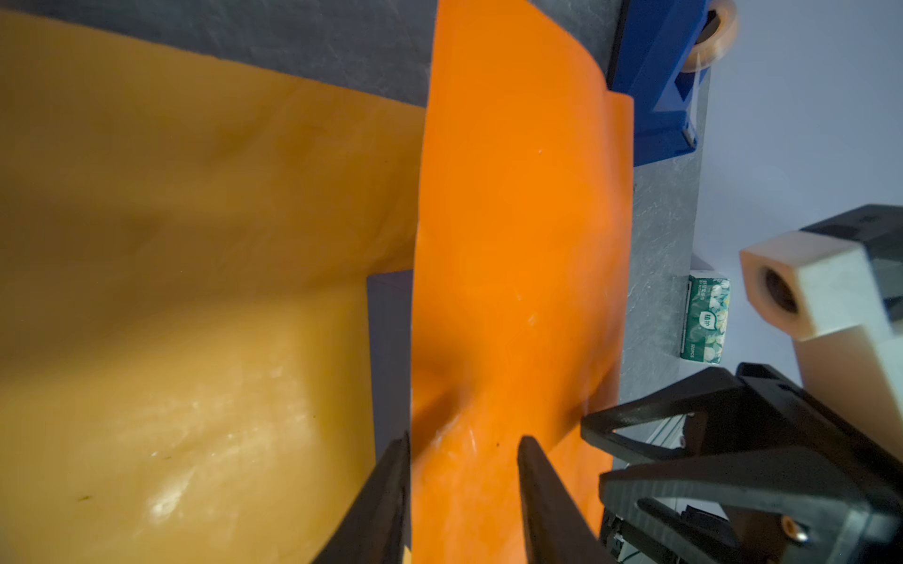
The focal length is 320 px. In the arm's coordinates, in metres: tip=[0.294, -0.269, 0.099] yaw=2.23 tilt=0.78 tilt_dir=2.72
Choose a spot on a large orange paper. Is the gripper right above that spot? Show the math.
Large orange paper: at (522, 255)
Spot straight below the gripper: (435, 446)
Error right in the image ≈ 0.039 m
Error up in the image ≈ 0.055 m
Image right, in the arm's axes = (cos(yaw), sin(yaw)) = (cos(2.23), sin(2.23)) = (-0.612, 0.790)
Image up, in the arm's axes = (-sin(yaw), cos(yaw)) = (-0.790, -0.612)
Move = error right × image right + error up × image up = 0.039 × (-0.612, 0.790) + 0.055 × (-0.790, -0.612) = (-0.067, -0.003) m
Goal = tip + move = (0.294, -0.269) + (-0.067, -0.003) = (0.227, -0.272) m
Length of the move = √((-0.067)² + (-0.003)²) = 0.067 m
Lined up (within 0.02 m)? 0.067 ≥ 0.02, so no
